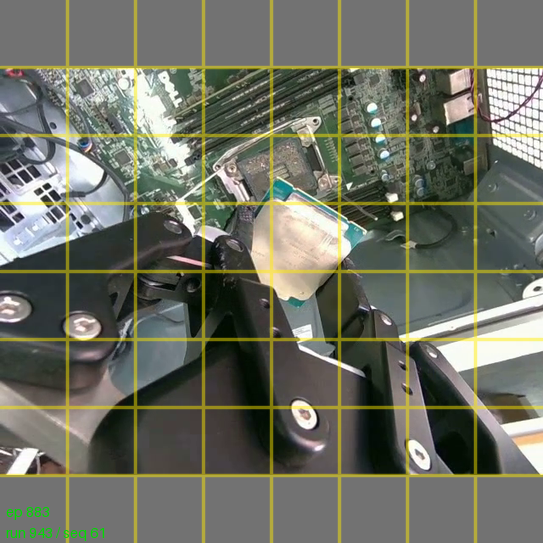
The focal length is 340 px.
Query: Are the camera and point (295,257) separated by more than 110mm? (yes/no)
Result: Yes.
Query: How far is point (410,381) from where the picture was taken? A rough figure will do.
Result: ~88mm.
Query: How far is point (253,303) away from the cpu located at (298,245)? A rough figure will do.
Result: ~64mm.
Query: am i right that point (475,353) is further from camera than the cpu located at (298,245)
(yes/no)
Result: Yes.
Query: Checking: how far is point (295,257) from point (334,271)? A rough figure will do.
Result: ~20mm.
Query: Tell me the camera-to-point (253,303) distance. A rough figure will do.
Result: ~84mm.
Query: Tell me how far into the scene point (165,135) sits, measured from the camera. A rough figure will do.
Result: ~289mm.
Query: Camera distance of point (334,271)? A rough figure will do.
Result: ~151mm.
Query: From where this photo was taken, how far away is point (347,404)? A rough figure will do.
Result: ~79mm.
